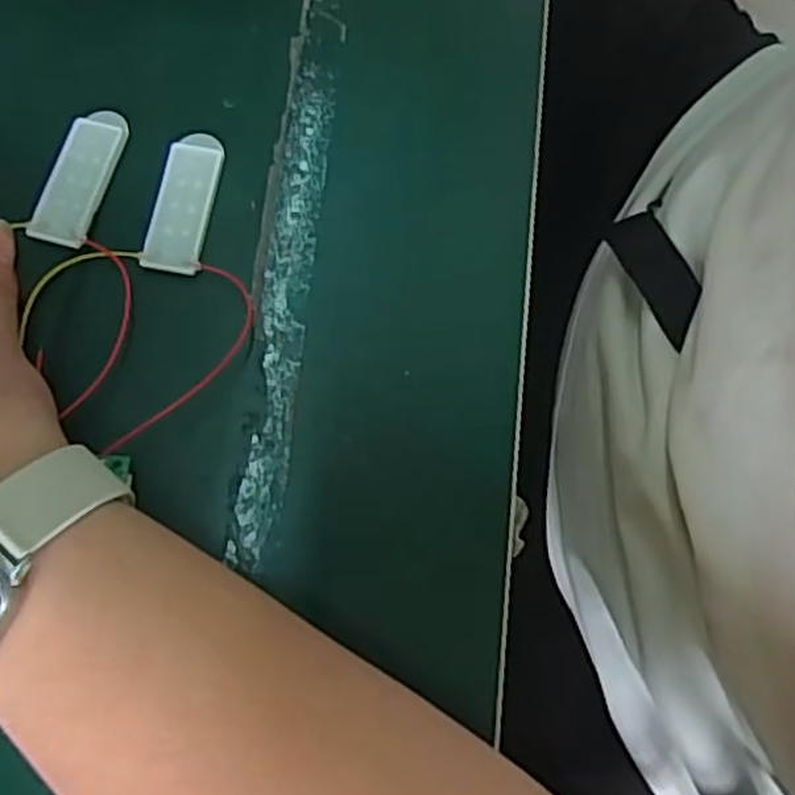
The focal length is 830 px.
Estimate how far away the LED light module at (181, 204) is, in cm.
31.0
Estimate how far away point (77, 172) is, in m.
0.309
